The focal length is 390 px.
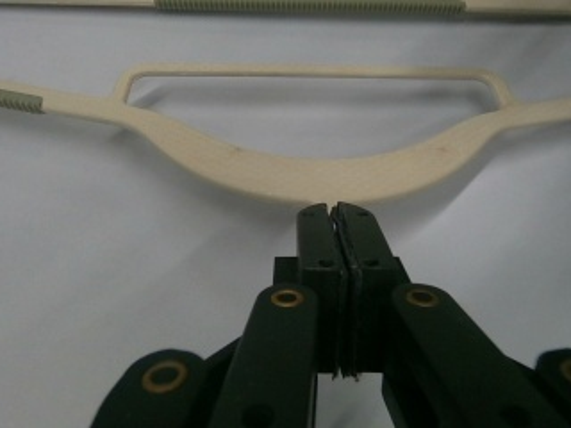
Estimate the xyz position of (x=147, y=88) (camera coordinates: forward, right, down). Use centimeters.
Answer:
(16.8, -6.0, -5.4)

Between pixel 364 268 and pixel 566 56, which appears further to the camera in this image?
pixel 566 56

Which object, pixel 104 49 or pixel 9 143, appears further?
pixel 104 49

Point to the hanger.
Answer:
[272, 175]

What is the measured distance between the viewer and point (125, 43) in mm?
179

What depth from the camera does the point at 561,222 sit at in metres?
0.142

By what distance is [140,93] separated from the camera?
0.546ft

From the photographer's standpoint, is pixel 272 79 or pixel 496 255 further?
pixel 272 79

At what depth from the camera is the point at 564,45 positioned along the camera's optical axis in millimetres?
183

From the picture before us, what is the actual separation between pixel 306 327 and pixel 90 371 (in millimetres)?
89

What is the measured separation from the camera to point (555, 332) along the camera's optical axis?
125 mm

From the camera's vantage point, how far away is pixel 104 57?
0.176 meters

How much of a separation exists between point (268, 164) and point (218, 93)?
0.066 meters

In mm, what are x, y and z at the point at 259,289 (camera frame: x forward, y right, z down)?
(130, -9, 25)

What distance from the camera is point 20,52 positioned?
0.176m

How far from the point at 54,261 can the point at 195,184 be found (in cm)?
5.5

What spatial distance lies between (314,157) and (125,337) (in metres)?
0.093

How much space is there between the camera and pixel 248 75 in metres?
0.171
